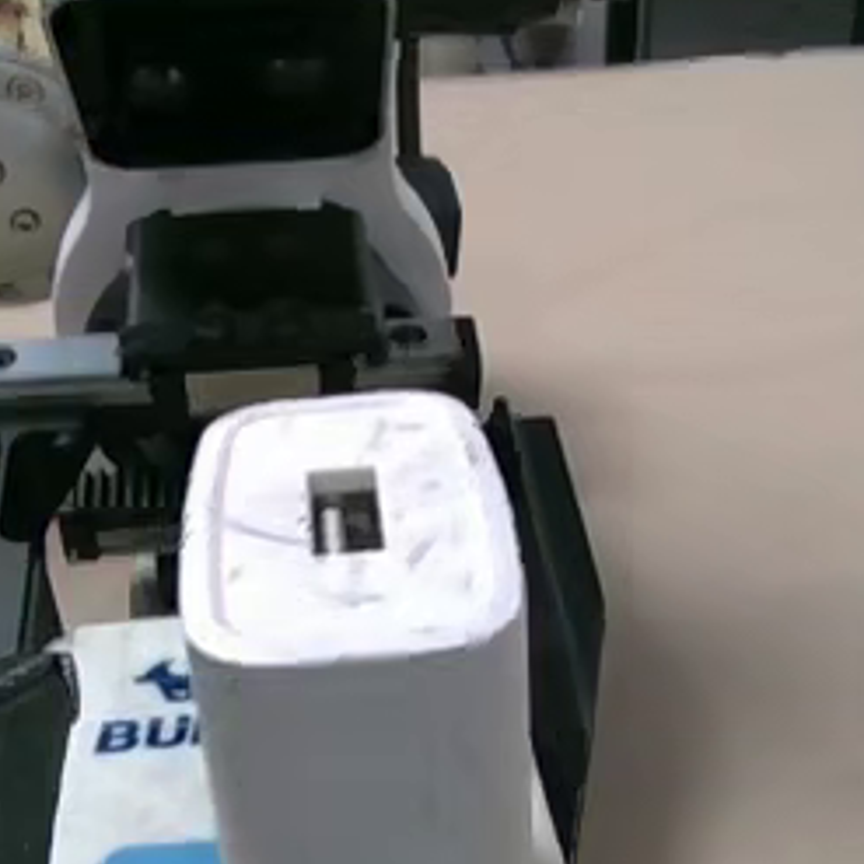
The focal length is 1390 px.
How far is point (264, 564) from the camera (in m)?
0.108
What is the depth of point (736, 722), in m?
0.228
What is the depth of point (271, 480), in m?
0.115
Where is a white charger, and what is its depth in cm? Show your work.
Pixel: (358, 774)
Edge pixels: (209, 775), (530, 750)
Size in pixels = sqrt((530 - 209)^2 + (775 - 750)^2) = 322 px
Physical size: about 2.4 cm
Distance = focal length * physical size / size in pixels = 1390 * 2.4 / 322 = 10.4 cm
